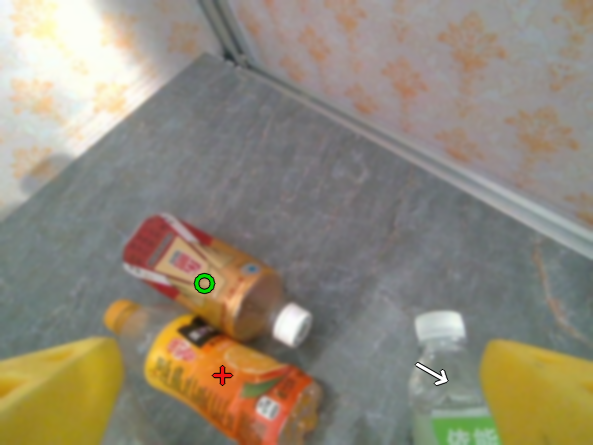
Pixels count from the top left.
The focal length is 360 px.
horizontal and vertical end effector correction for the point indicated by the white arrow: right: 8.9 centimeters; down: 11.4 centimeters
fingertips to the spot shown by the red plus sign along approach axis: 10.9 centimeters
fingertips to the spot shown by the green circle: 21.0 centimeters
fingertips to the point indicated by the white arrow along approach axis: 8.7 centimeters
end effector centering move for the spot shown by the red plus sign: left: 5.4 centimeters; down: 13.5 centimeters
